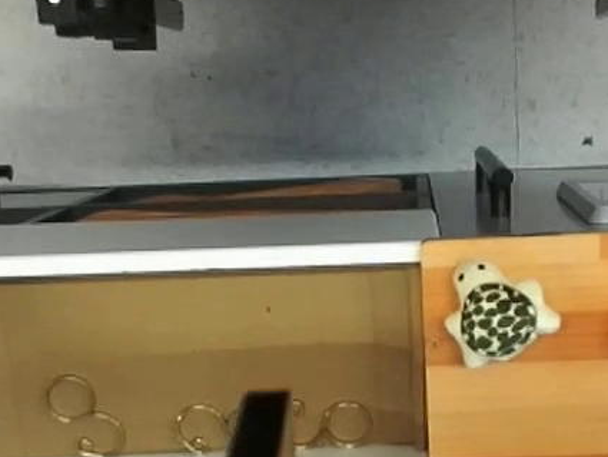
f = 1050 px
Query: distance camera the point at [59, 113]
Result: 125.0 cm
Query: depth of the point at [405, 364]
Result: 74.3 cm
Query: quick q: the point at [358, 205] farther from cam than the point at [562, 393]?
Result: yes
